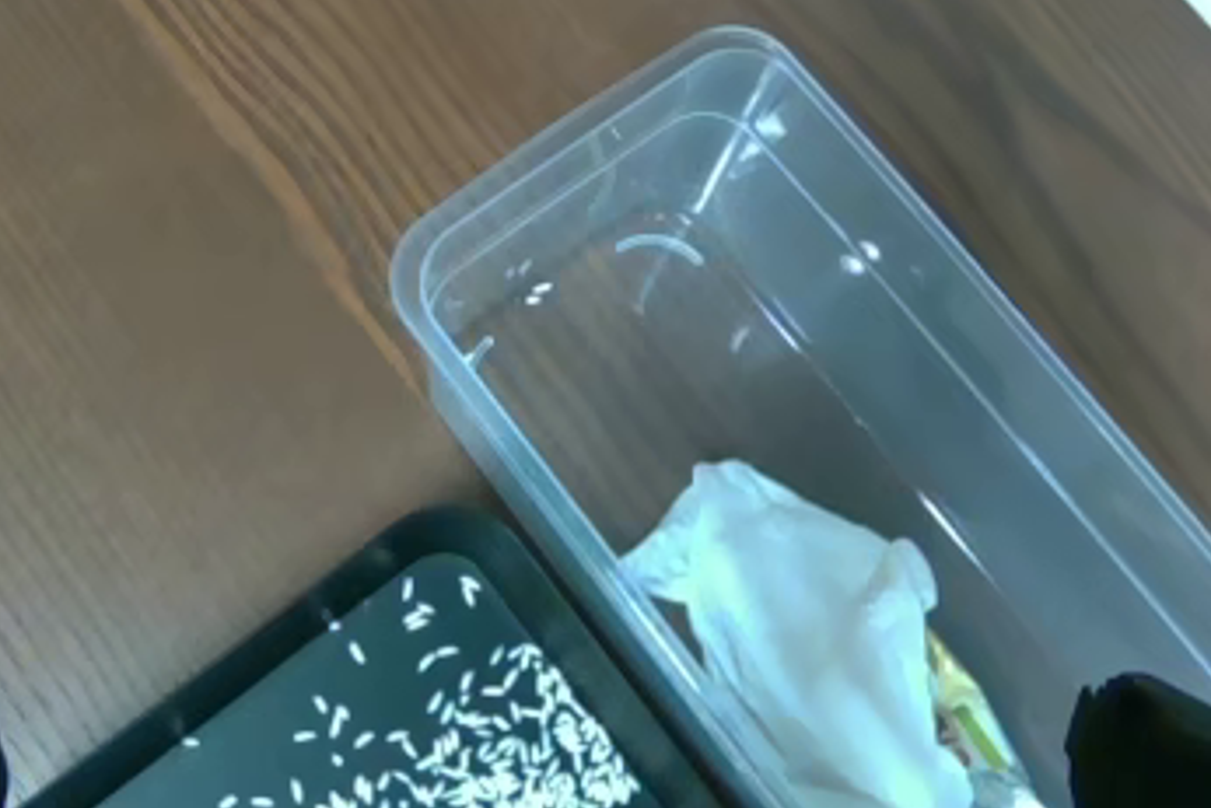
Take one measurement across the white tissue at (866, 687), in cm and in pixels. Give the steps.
Actual span ≈ 12.6 cm
Edge pixels: (693, 480), (967, 807)
Span in the image = √((967 - 693)² + (807 - 480)²) = 427 px
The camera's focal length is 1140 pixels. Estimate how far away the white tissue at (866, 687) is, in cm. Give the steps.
Depth = focal length · actual span / span in the image = 1140 · 12.6 / 427 = 33.6 cm
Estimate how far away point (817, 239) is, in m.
0.39
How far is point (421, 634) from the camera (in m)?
0.36
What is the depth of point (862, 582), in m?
0.36
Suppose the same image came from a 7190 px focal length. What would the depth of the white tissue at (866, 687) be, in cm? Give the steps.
Depth = focal length · actual span / span in the image = 7190 · 12.6 / 427 = 212.2 cm
